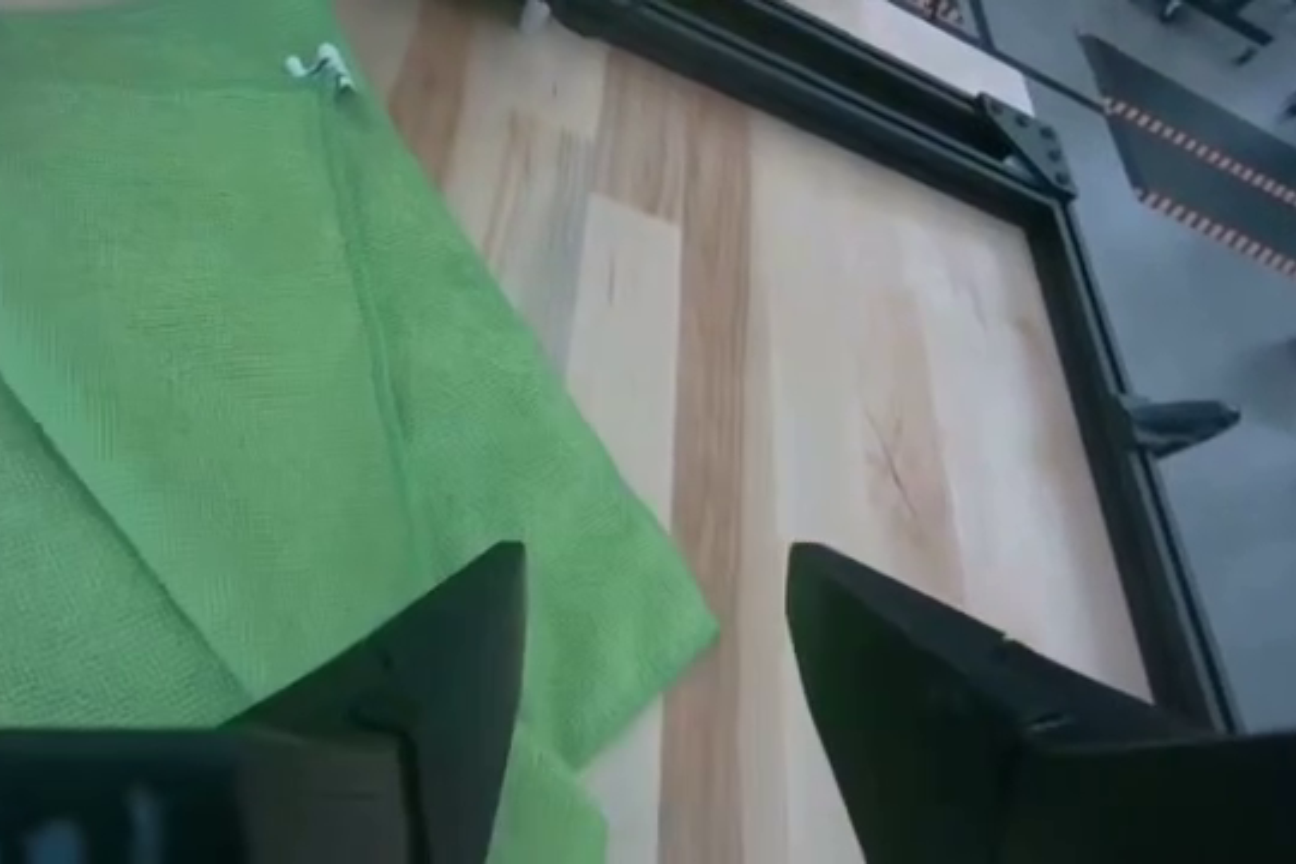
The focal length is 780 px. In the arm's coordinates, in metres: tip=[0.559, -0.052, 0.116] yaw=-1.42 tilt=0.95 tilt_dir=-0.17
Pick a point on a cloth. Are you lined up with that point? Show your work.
Cloth: pixel (193, 411)
Where the gripper would land, going straight down: (434, 716)
Offset right in the image ≈ -0.078 m
Offset up in the image ≈ 0.076 m
Image right, in the arm's axes = (cos(yaw), sin(yaw)) = (cos(-1.42), sin(-1.42)) = (0.150, -0.989)
Image up, in the arm's axes = (-sin(yaw), cos(yaw)) = (0.989, 0.150)
Move = offset right × image right + offset up × image up = -0.078 × (0.150, -0.989) + 0.076 × (0.989, 0.150) = (0.063, 0.089) m
New position = tip + move = (0.559, -0.052) + (0.063, 0.089) = (0.622, 0.037) m
Distance to move = √(0.063² + 0.089²) = 0.109 m
Lined up (within 0.02 m)? 0.109 ≥ 0.02, so no
